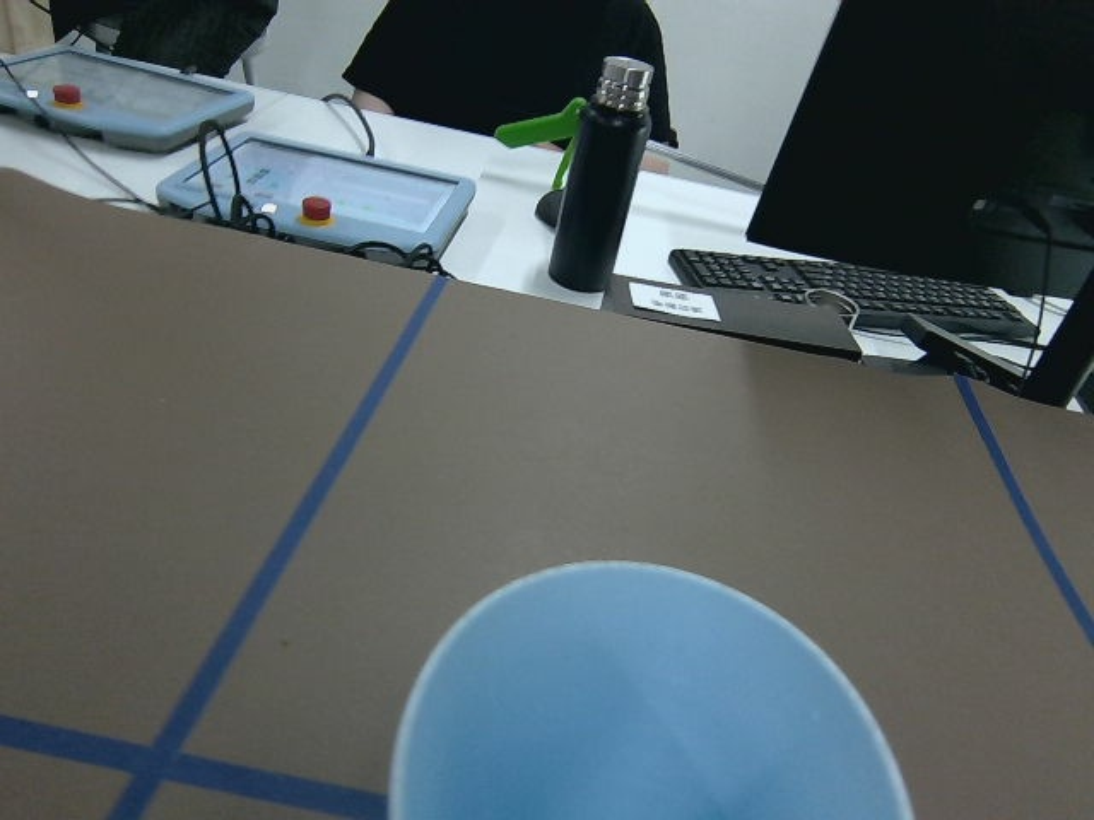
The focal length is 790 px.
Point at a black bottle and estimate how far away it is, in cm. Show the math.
Location: (612, 132)
Opposite edges: (580, 289), (628, 58)
Apparent span = sqrt((628 - 580)^2 + (289 - 58)^2) = 236 px
Actual span: about 23.0 cm
Distance from the camera = focal length * actual span / apparent span = 790 * 23.0 / 236 = 77.0 cm
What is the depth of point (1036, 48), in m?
0.580
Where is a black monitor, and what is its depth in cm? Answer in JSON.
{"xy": [935, 158], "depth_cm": 62.9}
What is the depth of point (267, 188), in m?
0.847
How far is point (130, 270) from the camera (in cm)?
52.4
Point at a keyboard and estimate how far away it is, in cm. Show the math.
Location: (886, 298)
Opposite edges: (671, 265), (1033, 326)
Apparent span = sqrt((1033 - 671)^2 + (326 - 265)^2) = 367 px
Actual span: about 44.1 cm
Distance from the camera = focal length * actual span / apparent span = 790 * 44.1 / 367 = 94.9 cm
